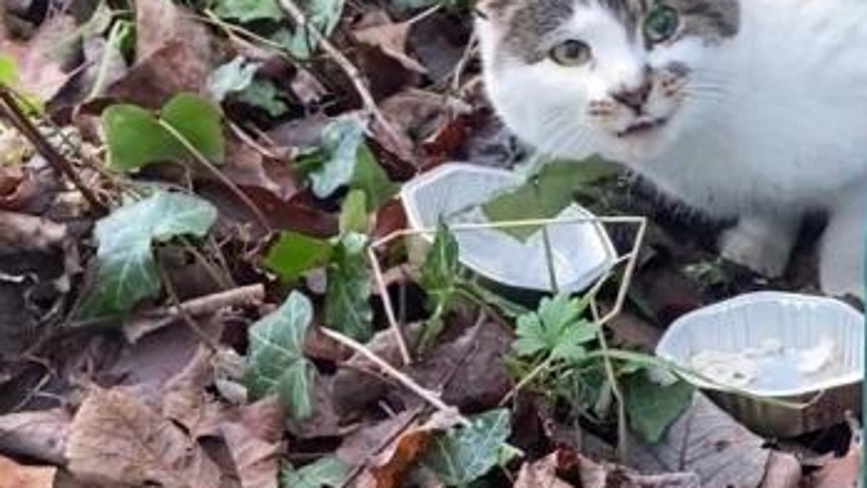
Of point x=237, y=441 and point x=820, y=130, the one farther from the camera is point x=820, y=130.
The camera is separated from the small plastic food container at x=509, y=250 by 1.5 meters.
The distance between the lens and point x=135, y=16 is 1.7 meters.
